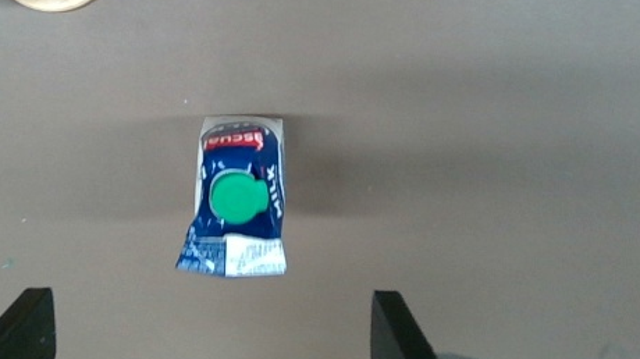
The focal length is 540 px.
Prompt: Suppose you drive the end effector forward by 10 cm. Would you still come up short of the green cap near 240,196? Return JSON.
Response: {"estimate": true}

